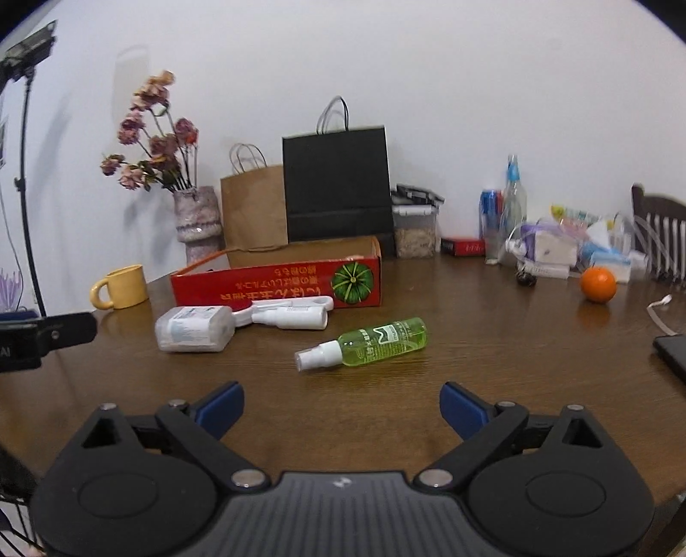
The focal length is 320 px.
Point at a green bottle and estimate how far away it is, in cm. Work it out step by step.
Location: (370, 345)
Edges: (296, 362), (426, 331)
Size in the image = √((426 - 296)² + (362 - 331)²) = 134 px
Actual size ≈ 13.0 cm
Distance = focal length · actual size / size in the image = 320 · 13.0 / 134 = 31.0 cm
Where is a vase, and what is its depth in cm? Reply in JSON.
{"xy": [196, 208], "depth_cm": 76.2}
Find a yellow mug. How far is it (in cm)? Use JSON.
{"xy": [127, 288], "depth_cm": 56.6}
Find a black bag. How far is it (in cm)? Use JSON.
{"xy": [337, 186], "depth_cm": 71.1}
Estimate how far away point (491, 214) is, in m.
0.73
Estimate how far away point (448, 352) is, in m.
0.31
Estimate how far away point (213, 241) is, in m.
0.83
